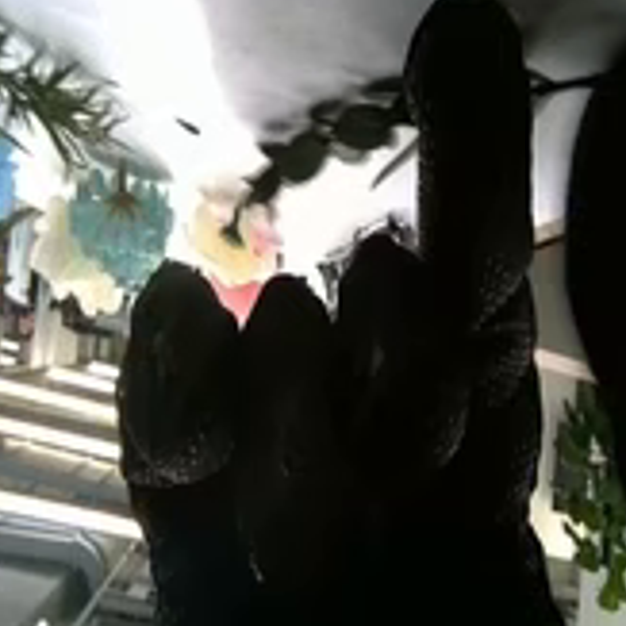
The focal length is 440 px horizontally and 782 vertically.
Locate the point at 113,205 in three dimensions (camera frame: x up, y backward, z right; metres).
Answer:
(0.030, -0.221, -0.097)

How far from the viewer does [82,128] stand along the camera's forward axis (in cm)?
15.6

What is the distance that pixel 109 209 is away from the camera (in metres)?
0.22

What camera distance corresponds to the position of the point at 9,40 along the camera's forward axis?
138 mm

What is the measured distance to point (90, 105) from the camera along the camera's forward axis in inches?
6.16

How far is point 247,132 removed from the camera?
15.7 cm

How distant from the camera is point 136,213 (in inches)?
8.78

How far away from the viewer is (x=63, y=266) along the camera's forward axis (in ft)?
0.88

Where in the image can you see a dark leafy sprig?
(362, 124)

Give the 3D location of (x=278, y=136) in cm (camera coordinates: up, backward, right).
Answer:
(3.5, -15.3, -1.2)

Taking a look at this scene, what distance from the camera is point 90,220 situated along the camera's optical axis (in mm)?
216
